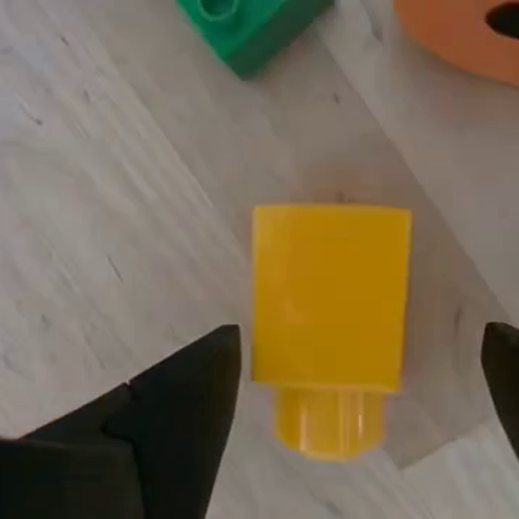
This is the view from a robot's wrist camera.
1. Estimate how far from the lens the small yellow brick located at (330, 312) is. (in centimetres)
Approximately 9.6 cm.
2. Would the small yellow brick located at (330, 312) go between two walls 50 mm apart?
Yes.
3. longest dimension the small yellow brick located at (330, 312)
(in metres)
Approximately 0.056 m.
